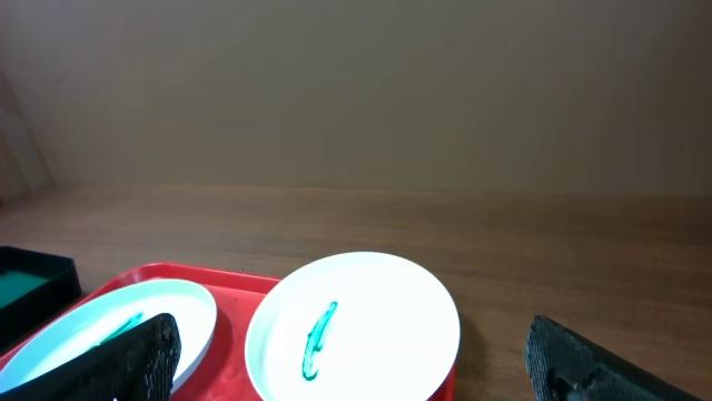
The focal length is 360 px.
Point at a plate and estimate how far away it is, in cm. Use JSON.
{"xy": [352, 339], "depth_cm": 32.3}
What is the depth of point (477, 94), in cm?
54.1
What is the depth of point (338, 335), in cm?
32.8
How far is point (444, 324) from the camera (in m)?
0.30
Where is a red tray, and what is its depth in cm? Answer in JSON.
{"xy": [218, 382], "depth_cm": 30.5}
